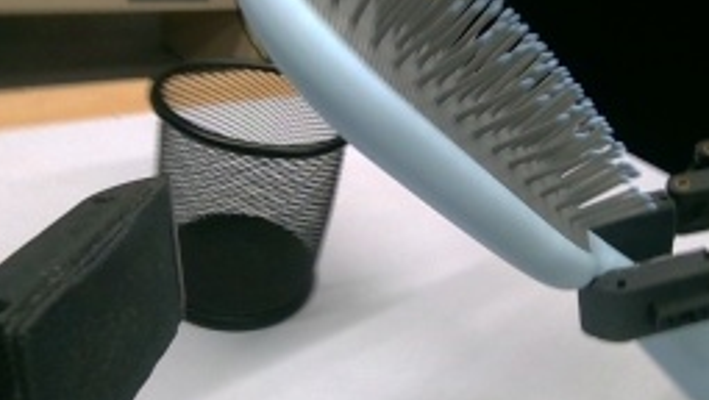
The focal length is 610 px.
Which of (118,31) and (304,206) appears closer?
(304,206)

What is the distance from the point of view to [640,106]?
1.27m

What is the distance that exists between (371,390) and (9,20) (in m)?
2.17

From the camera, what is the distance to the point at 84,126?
0.40 meters

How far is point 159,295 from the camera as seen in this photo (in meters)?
0.09

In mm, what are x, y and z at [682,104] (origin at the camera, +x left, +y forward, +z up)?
(-674, 1188, 197)

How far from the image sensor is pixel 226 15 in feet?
5.77

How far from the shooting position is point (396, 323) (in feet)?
1.00

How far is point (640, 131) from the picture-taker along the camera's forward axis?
1.28 meters

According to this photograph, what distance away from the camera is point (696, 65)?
114.4 centimetres

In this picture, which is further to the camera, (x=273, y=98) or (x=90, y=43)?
(x=90, y=43)

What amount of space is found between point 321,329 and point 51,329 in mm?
233

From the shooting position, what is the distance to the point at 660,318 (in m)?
0.17

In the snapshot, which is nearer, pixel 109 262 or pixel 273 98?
pixel 109 262

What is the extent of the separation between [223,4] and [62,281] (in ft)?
5.41

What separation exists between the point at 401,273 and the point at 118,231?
0.881 feet

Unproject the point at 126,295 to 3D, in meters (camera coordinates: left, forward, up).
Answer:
(0.029, 0.081, -0.012)

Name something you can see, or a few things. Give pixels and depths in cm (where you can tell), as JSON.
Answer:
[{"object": "brush", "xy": [424, 134]}, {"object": "cup", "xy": [243, 206], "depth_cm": 24.4}]
